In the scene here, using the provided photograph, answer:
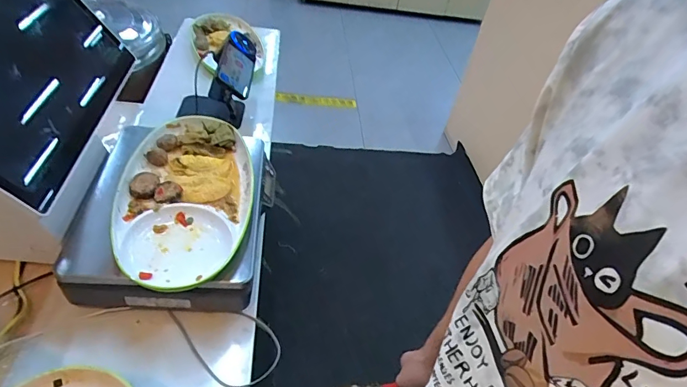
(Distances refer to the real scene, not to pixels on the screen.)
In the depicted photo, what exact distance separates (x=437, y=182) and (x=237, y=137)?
1396 millimetres

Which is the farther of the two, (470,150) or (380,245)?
(470,150)

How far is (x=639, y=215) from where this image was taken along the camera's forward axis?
187 mm

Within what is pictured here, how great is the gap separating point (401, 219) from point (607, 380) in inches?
67.87

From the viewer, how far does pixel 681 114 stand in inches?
7.45

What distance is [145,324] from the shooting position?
23.96 inches

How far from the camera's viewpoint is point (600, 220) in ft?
0.671

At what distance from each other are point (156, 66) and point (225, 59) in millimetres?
258

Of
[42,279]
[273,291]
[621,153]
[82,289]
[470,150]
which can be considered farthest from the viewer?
[470,150]

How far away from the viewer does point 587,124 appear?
0.247m

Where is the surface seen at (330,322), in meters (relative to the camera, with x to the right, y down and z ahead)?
(-0.050, 0.491, 1.629)

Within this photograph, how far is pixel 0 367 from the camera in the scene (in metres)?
0.534

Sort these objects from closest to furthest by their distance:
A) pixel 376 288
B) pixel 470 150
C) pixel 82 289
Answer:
pixel 82 289, pixel 376 288, pixel 470 150

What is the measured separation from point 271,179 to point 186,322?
290mm

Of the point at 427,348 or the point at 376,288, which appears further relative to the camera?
the point at 376,288

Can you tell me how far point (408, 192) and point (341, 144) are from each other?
2.322 feet

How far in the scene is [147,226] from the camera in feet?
1.992

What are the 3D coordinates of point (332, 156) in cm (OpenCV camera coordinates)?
(-5.4, -17.8, 203.0)

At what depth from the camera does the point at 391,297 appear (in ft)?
5.795

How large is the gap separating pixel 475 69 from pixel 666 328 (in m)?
1.996

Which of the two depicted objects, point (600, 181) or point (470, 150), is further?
point (470, 150)

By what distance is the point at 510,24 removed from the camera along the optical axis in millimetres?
1928

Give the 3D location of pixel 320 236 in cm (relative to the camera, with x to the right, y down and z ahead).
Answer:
(-9.3, 17.3, 169.7)
